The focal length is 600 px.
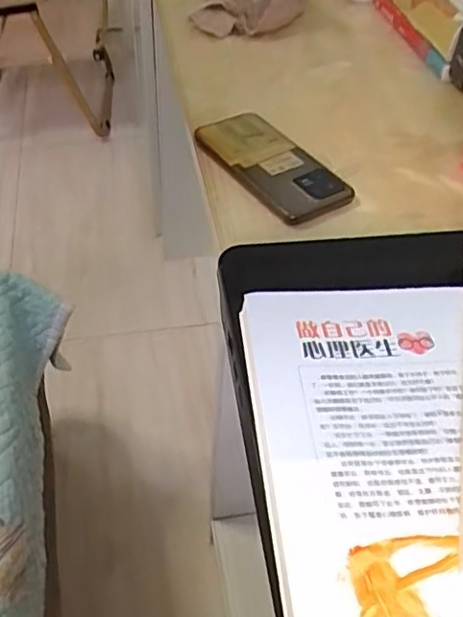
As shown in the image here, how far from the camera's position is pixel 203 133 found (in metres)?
0.577

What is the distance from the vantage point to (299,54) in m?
0.802

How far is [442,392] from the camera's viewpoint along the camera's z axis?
1.083 feet

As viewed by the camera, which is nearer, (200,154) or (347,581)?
(347,581)

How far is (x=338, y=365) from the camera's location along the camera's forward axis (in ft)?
1.112

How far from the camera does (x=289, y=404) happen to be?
1.031 feet

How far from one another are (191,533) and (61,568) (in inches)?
12.07

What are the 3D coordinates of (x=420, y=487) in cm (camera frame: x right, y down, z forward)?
(9.1, 8.7, 28.8)

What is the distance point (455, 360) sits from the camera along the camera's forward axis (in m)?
0.346

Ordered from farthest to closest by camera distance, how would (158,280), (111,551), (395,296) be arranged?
(158,280) > (111,551) > (395,296)

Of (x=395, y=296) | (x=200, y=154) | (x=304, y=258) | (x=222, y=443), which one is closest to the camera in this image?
(x=395, y=296)

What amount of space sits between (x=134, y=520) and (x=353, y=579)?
1.095 metres

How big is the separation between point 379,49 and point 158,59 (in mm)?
491

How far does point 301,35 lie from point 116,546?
104.5cm

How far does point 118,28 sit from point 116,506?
2.060 metres

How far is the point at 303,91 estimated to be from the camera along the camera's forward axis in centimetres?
72.3

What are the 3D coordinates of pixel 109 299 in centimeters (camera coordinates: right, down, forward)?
(-35.3, -2.5, 172.7)

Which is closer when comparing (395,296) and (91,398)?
(395,296)

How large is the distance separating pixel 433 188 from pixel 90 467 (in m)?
0.976

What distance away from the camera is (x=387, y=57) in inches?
29.46

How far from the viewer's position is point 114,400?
1.288 meters

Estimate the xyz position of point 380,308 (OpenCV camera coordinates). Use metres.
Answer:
(0.092, 0.000, 0.372)

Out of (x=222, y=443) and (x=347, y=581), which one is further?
(x=222, y=443)
